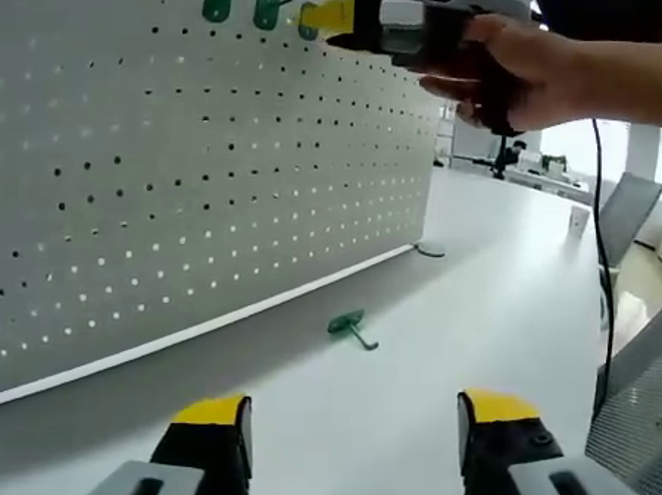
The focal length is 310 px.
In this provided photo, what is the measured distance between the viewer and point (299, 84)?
0.284m

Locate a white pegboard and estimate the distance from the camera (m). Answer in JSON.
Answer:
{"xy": [174, 172], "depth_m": 0.230}

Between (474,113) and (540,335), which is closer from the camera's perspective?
(474,113)

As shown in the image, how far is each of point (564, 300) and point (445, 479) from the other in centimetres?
37.7

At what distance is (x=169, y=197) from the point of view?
23.5 centimetres

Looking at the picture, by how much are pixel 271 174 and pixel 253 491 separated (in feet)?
0.897

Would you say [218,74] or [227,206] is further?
[227,206]

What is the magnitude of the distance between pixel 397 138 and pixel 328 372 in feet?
1.081

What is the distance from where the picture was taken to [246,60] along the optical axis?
0.774 feet

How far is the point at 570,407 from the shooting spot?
19.8cm

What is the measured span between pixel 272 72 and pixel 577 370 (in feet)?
1.456

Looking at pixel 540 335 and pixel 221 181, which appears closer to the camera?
pixel 221 181

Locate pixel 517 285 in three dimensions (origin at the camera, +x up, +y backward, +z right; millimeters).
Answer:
(-61, -429, 294)

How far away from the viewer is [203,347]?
10.93 inches

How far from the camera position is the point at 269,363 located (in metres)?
0.268

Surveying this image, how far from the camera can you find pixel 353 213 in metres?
0.408

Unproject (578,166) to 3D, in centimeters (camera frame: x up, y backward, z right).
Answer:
(134.4, -373.5, 398.1)

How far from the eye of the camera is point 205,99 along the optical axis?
8.89 inches

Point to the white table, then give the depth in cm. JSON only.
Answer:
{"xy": [467, 275], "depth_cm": 45.5}
